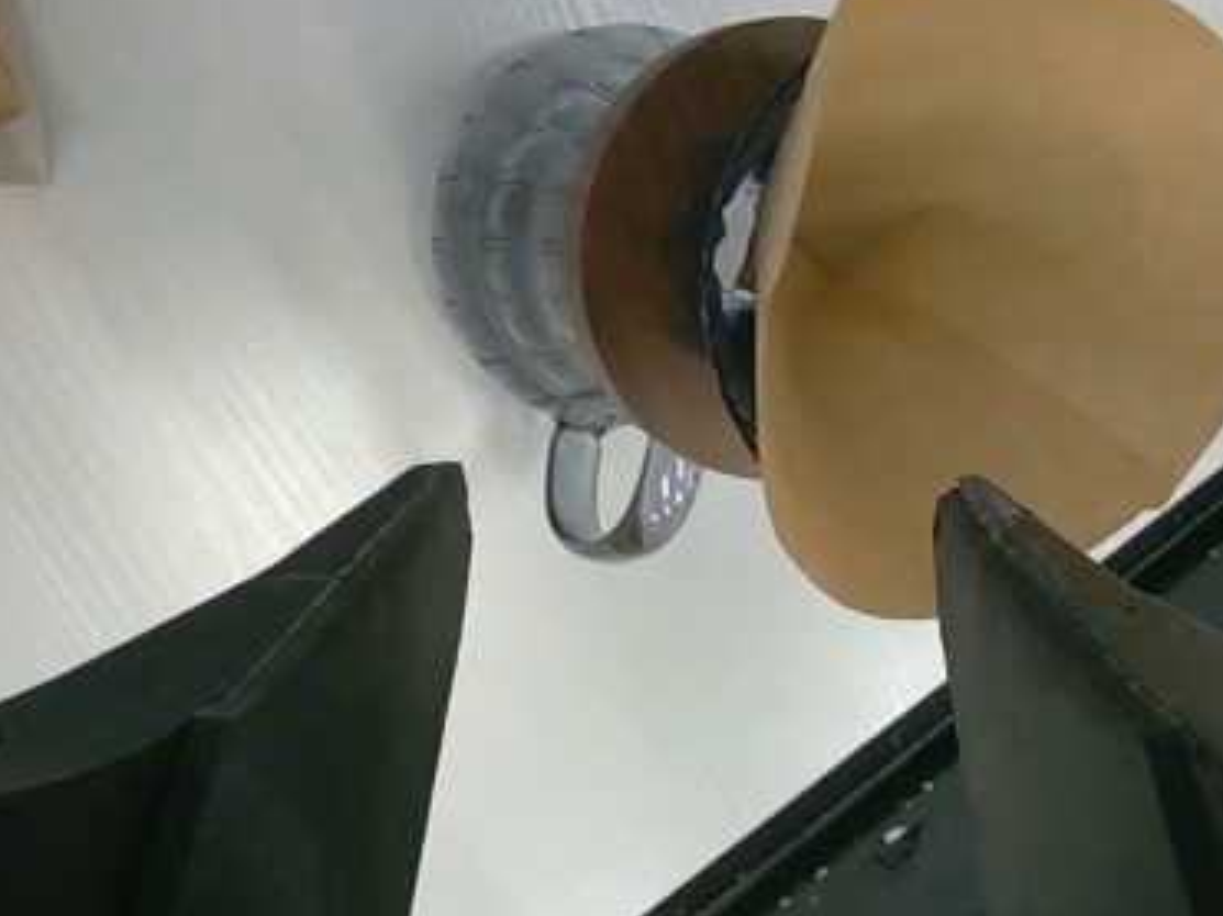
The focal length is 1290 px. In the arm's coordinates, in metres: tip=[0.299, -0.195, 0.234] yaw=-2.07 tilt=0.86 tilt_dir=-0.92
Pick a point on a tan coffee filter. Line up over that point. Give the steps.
Tan coffee filter: pixel (1033, 275)
Where the gripper would land: (359, 339)
Offset right in the image ~ 0.102 m
Offset up in the image ~ 0.022 m
Image right, in the arm's axes = (cos(yaw), sin(yaw)) = (cos(-2.07), sin(-2.07)) = (-0.479, -0.878)
Image up, in the arm's axes = (-sin(yaw), cos(yaw)) = (0.878, -0.479)
Move = offset right * image right + offset up * image up = 0.102 * (-0.479, -0.878) + 0.022 * (0.878, -0.479) = (-0.030, -0.100) m
New position = tip + move = (0.299, -0.195) + (-0.030, -0.100) = (0.269, -0.295) m
Distance to move = sqrt((-0.030)**2 + (-0.100)**2) = 0.104 m
Lined up before the move (within 0.02 m)? 0.104 >= 0.02, so no
